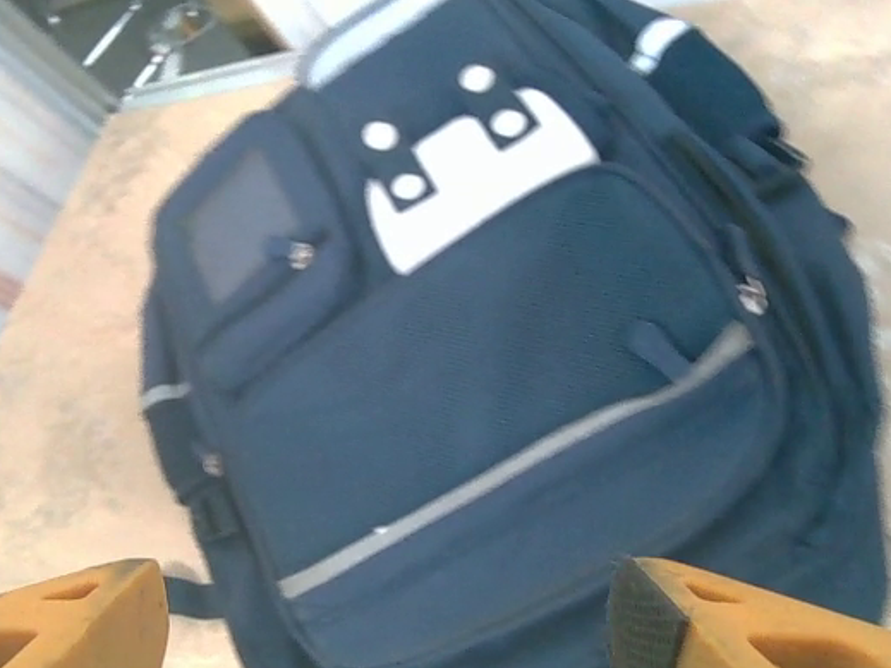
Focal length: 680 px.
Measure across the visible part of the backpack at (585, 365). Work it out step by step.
Real size ≈ 40.1 cm
Edges: (145, 378), (873, 357)
Size in the image = √((873 − 145)² + (378 − 357)²) = 728 px
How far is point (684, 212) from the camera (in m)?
0.288
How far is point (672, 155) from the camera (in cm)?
31.2
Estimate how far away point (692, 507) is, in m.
0.244
